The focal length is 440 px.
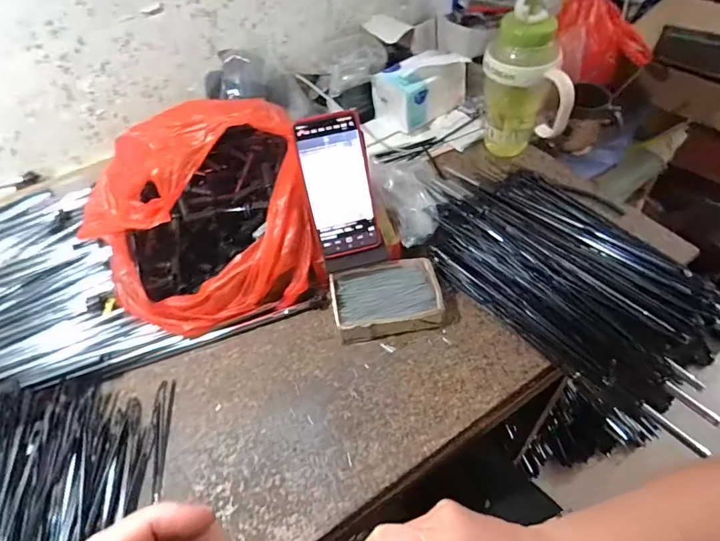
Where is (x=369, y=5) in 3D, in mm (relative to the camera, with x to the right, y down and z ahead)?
(19, -519, 834)

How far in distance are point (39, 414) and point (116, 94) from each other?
0.483 m

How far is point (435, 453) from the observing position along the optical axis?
17.91 inches

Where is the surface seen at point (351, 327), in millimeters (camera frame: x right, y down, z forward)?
(-9, 65, 511)

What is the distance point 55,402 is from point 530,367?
524 millimetres

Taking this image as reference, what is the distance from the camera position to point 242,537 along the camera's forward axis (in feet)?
1.398

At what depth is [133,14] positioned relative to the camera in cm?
63.2

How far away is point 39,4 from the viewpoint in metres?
0.572

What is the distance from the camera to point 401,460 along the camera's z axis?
44.9 centimetres

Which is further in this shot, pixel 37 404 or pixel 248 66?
pixel 248 66

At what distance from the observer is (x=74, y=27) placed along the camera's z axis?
0.607m

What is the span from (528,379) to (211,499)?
35.4cm

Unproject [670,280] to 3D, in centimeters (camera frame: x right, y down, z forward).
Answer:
(33.5, 1.1, 45.8)

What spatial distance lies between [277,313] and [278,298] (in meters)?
0.019

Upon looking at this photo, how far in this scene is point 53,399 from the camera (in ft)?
1.605

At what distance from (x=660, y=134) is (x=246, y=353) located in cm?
110.6

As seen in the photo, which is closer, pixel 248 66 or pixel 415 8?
pixel 248 66

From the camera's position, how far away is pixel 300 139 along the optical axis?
0.489 metres

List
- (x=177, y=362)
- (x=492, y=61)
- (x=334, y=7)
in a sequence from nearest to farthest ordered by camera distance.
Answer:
(x=177, y=362) → (x=492, y=61) → (x=334, y=7)

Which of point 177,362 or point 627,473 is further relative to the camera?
point 627,473

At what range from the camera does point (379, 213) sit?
0.601 metres

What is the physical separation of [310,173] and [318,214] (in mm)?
50

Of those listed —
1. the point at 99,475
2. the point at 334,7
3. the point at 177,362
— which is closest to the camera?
the point at 99,475
